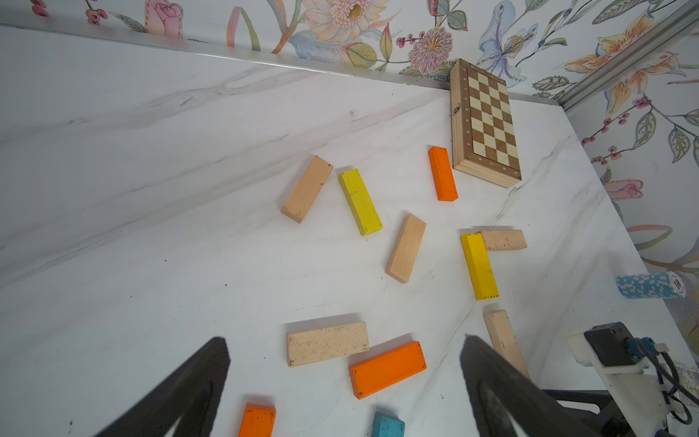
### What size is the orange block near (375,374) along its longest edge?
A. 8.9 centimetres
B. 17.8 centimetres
A

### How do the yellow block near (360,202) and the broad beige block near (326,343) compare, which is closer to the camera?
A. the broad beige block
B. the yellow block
A

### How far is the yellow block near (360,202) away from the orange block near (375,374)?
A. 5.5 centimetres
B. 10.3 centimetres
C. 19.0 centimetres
C

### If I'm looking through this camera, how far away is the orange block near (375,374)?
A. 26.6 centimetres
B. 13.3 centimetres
A

